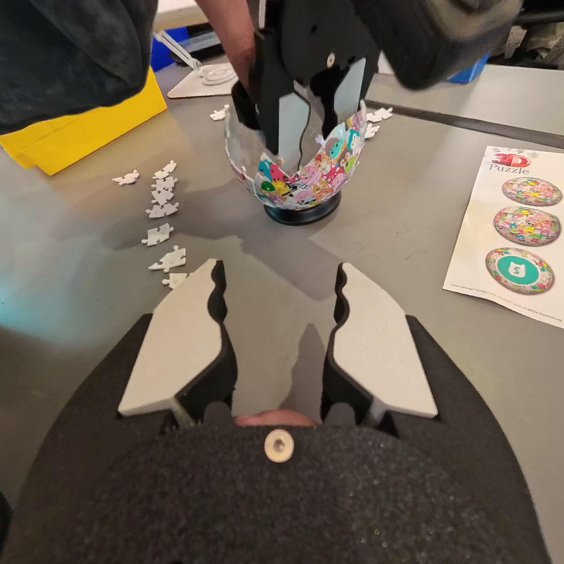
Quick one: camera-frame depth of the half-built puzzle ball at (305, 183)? Approx. 196 mm
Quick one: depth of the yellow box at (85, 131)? Approx. 431 mm
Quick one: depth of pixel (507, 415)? Approx. 145 mm
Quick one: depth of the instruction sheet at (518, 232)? Approx. 208 mm
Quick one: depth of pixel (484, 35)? Approx. 81 mm
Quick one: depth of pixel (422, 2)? Approx. 79 mm
